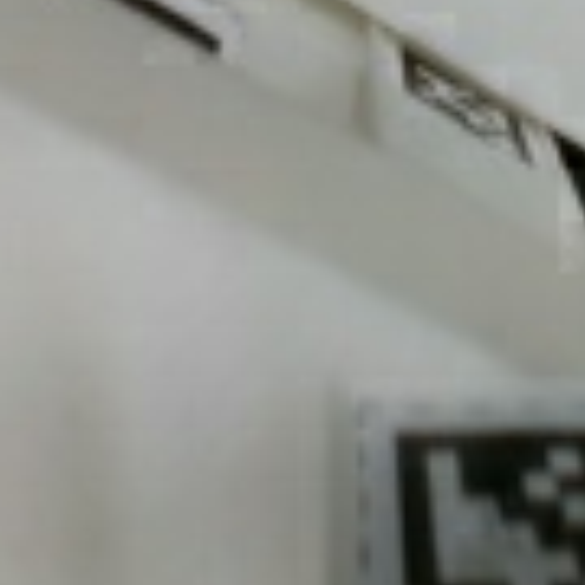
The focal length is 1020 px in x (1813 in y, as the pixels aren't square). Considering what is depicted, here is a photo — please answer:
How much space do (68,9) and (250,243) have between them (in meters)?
0.027

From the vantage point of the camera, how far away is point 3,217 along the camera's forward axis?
88 millimetres

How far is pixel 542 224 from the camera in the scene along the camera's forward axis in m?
0.127

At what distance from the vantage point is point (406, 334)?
8.8cm

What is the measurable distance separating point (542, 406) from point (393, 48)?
0.071m

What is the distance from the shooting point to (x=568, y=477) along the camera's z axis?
78 millimetres

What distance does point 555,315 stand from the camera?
0.099 meters

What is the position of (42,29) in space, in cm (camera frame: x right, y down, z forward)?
(-2.2, -1.3, 9.7)

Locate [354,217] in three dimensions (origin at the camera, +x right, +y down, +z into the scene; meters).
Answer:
(0.006, -0.004, 0.098)

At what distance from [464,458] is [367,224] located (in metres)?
0.022

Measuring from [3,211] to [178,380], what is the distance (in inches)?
0.62

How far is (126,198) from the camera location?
0.087 m

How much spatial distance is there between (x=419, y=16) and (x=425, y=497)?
0.279ft

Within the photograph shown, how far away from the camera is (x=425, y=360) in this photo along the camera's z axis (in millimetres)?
89

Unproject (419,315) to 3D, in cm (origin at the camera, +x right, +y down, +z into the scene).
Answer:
(1.1, 0.1, 8.9)

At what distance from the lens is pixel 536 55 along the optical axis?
15.5 centimetres

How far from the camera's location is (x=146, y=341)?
0.089 meters
